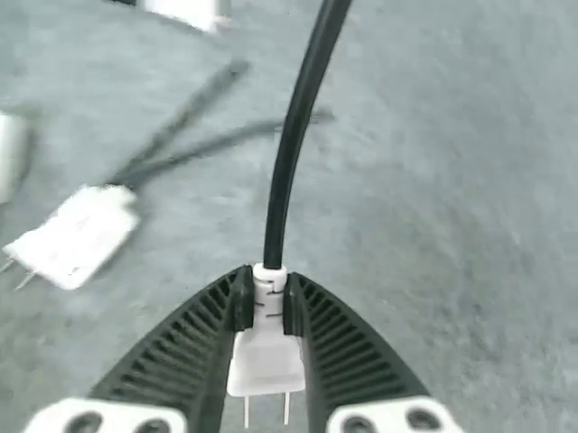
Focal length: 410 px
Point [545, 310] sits 25 centimetres from the camera.
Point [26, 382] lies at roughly 23 centimetres from the camera.
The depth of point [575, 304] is 25 centimetres.
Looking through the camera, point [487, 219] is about 25 centimetres away.
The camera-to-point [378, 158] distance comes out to 25 centimetres.
